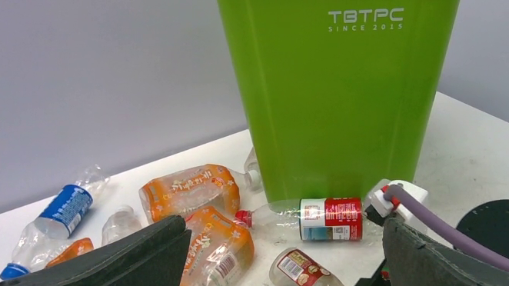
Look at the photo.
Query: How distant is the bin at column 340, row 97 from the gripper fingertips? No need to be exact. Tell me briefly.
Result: Approximately 289 mm.
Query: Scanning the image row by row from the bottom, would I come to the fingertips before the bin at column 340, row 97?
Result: Yes.
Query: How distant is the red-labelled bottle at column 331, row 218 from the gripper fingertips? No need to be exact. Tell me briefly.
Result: Approximately 335 mm.
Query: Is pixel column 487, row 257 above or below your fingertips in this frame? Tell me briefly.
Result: In the frame, pixel column 487, row 257 is below the fingertips.
